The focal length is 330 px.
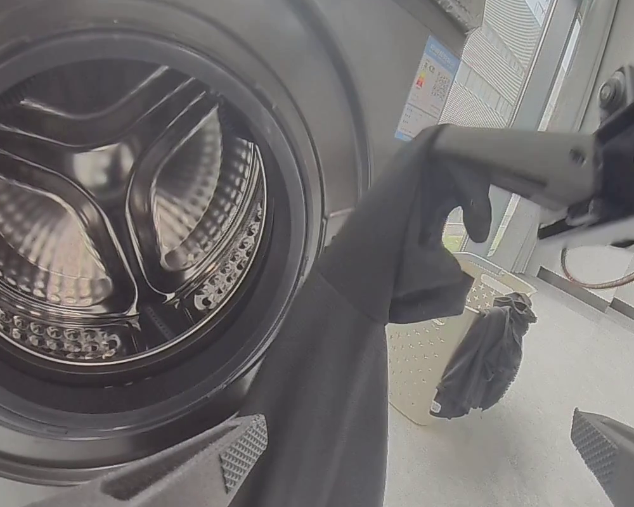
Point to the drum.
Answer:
[94,210]

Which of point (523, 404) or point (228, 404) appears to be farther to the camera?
point (523, 404)

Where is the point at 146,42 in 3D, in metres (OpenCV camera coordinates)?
(-0.109, -0.122, 0.174)

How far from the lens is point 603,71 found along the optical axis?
4.935 feet

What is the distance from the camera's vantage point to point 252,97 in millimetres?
229

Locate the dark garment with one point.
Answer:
(323, 451)

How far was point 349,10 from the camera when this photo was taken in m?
0.22

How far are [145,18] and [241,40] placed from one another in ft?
0.21

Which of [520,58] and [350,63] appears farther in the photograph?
[520,58]

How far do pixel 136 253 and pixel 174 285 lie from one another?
3.75 inches

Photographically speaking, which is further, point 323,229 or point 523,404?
point 523,404

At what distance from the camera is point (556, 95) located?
1530 millimetres

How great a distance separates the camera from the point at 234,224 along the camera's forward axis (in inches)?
24.24

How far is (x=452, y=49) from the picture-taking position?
300 millimetres

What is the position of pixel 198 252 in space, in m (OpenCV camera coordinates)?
(-0.216, -0.002, 0.604)

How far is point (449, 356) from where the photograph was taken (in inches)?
24.14

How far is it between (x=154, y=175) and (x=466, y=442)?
85.0 cm

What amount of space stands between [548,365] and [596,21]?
214.8 centimetres

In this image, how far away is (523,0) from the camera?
1.22 m
